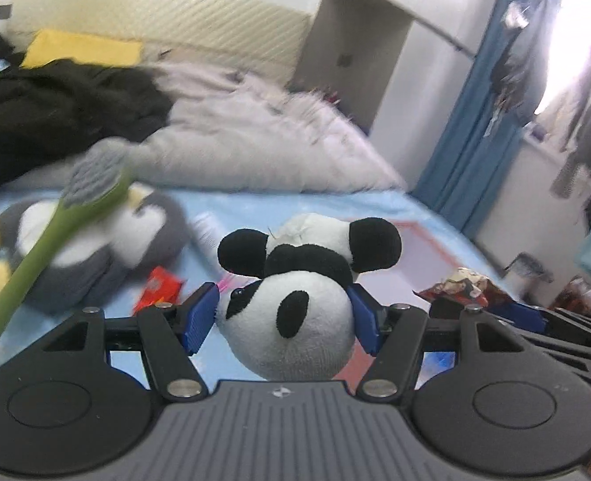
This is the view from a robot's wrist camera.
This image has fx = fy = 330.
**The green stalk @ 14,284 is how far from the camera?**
26.4 cm

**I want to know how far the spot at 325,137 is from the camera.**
112.8 cm

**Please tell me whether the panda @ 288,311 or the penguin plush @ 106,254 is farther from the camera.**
The penguin plush

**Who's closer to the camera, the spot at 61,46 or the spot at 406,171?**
The spot at 61,46

